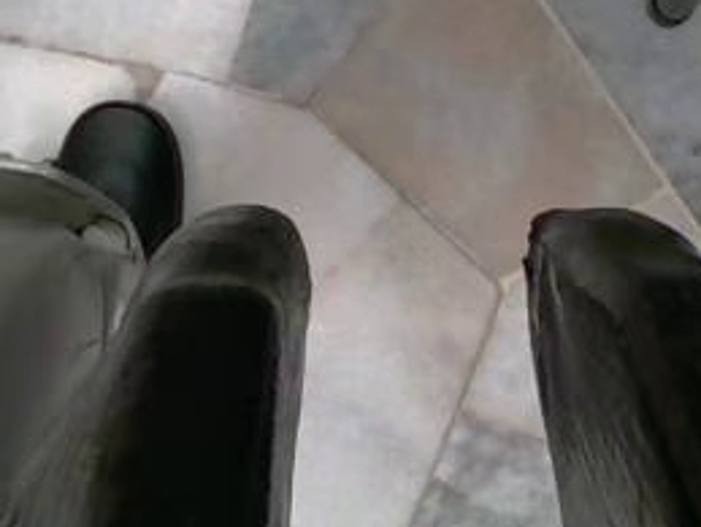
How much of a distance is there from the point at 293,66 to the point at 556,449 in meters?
0.546

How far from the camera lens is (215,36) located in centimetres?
62.0

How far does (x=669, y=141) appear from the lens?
653mm

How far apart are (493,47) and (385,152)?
9.0 centimetres

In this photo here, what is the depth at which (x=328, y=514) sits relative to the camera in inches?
26.79

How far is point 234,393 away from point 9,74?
23.28 inches

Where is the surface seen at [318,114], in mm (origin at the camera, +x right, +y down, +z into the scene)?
(-20, -88, 633)

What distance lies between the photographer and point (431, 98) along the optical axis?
2.089 ft

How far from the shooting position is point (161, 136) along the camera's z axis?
0.608m

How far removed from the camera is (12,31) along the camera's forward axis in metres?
0.610

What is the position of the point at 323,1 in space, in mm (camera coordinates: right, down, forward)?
(-16, -153, 621)

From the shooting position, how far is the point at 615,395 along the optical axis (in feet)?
0.240

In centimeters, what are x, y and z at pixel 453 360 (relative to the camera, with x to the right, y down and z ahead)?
(6.2, 5.9, 66.8)

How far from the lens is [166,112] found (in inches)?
24.62

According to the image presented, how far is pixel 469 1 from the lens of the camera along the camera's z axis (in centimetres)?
62.7
